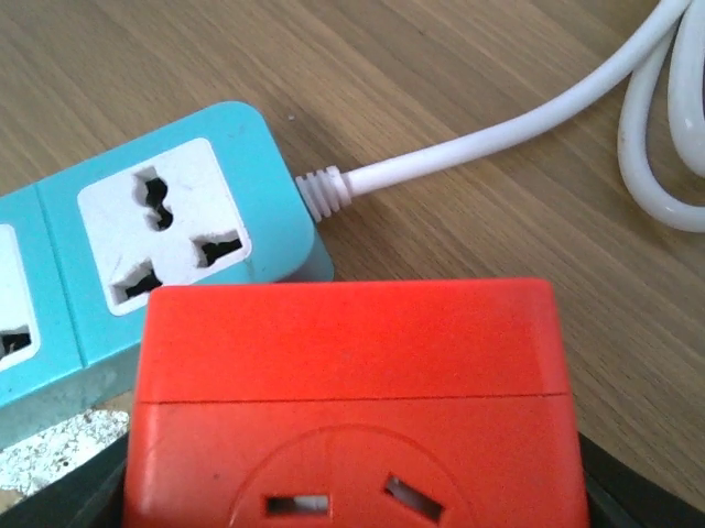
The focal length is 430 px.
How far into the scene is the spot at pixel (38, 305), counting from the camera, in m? 0.093 meters
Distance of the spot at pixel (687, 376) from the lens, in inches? 4.3 inches
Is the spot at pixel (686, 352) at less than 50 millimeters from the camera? no
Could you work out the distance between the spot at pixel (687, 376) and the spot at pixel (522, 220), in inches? 2.2 inches
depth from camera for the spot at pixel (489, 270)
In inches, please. 4.7 inches
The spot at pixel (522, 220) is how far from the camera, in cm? 12.3 centimeters
